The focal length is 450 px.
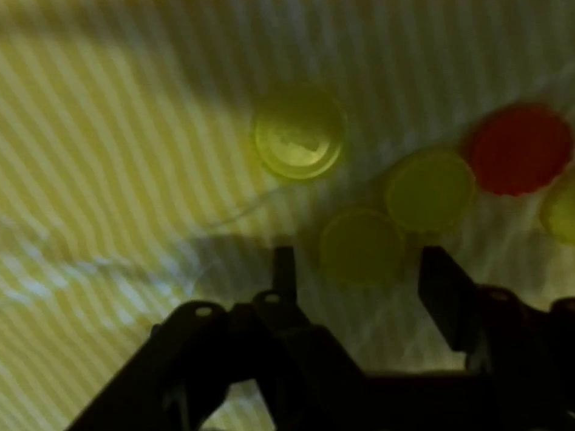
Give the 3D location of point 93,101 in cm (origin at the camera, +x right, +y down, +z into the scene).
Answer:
(-6.2, -3.6, 14.0)

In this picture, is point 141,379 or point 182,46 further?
point 182,46

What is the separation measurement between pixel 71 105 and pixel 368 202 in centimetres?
10.3

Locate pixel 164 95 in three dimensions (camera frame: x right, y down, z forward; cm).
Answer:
(-3.9, -3.8, 14.0)

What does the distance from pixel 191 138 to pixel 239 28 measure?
3.8 cm

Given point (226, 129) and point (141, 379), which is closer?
point (141, 379)

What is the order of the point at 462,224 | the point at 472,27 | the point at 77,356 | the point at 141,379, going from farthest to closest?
1. the point at 77,356
2. the point at 462,224
3. the point at 472,27
4. the point at 141,379

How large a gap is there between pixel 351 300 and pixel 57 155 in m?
0.119

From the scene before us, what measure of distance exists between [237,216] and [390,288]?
0.067 m

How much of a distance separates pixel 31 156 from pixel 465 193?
146 mm

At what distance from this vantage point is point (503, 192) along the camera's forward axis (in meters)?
0.153

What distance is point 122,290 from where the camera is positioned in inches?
6.73

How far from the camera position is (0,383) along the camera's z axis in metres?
0.191

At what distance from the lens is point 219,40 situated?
0.440ft

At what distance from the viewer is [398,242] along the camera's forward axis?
163 mm

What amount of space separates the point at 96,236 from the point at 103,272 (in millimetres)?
15

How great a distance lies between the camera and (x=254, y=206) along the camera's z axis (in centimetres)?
15.7

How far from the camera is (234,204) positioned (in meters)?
0.156

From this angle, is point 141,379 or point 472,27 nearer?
point 141,379

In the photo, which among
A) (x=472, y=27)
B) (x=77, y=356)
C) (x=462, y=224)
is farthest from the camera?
(x=77, y=356)

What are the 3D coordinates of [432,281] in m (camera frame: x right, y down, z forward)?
(0.051, 0.023, 0.157)

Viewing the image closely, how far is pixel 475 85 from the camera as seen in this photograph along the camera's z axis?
14.1 cm

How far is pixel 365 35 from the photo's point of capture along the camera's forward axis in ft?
0.443
